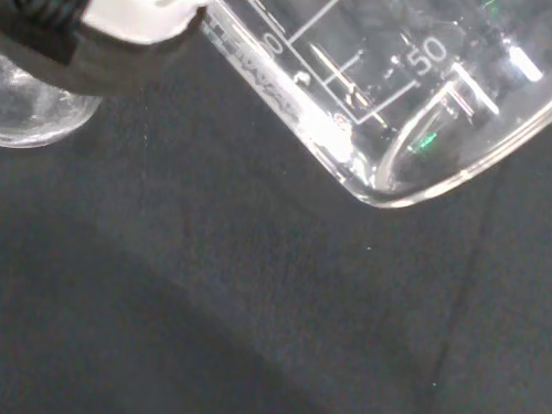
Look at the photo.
Question: pixel [512, 168] further than 20cm from cam
Return JSON.
Answer: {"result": true}

Question: pixel [195, 353] further than 40cm from cam
Return JSON.
Answer: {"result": false}

Question: pixel [253, 195] further than 11cm from cam
Return JSON.
Answer: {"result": true}

Question: pixel [231, 391] further than 11cm from cam
Return JSON.
Answer: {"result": true}

Question: pixel [151, 343] further than 50cm from cam
Return JSON.
Answer: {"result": false}

Question: pixel [9, 134] further than 40cm from cam
Return JSON.
Answer: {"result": false}

